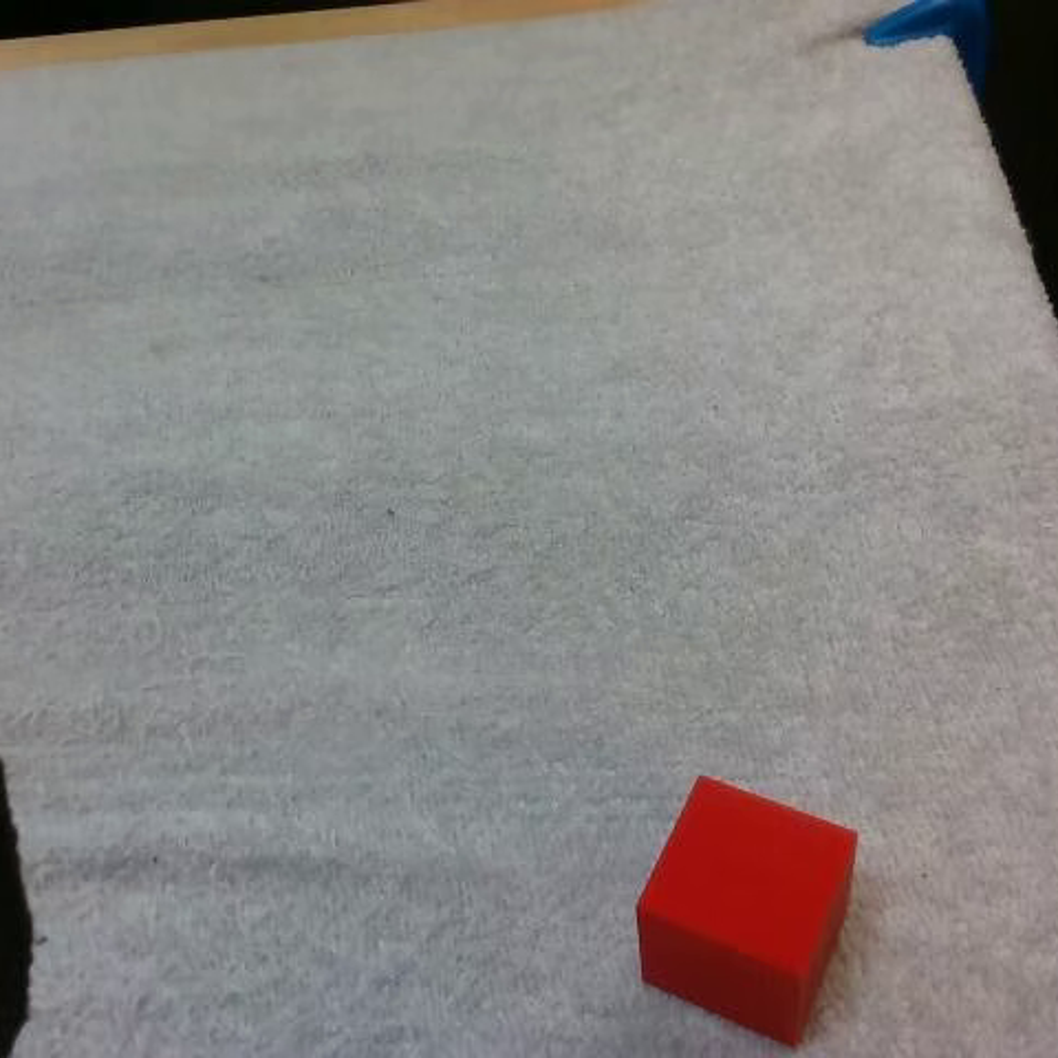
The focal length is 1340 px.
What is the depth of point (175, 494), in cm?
46.3
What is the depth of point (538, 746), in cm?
37.8
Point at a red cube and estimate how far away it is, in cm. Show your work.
Pixel: (743, 904)
Edges: (705, 1008), (780, 806)
Size in pixels = √((780 − 705)² + (1008 − 806)²) = 215 px
True size ≈ 5.1 cm
Depth = focal length × true size / size in pixels = 1340 × 5.1 / 215 = 31.8 cm
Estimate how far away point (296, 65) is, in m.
0.65
